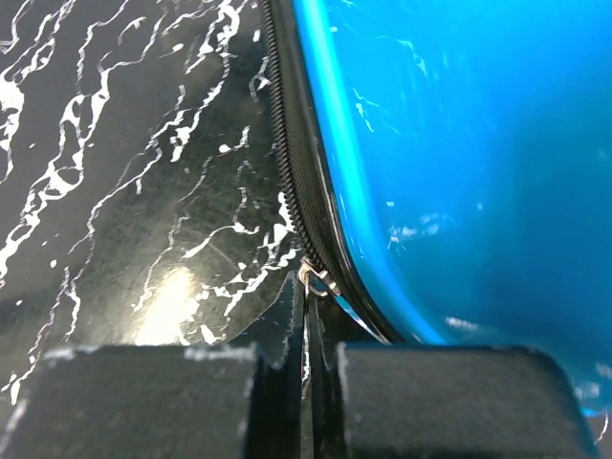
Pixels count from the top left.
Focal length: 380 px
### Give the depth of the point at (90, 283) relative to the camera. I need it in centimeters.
Roughly 23.6 centimeters.

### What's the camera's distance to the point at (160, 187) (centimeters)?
Estimated at 25.2 centimeters.

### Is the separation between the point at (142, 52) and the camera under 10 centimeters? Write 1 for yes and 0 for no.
0

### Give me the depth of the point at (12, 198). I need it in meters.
That's 0.246 meters.

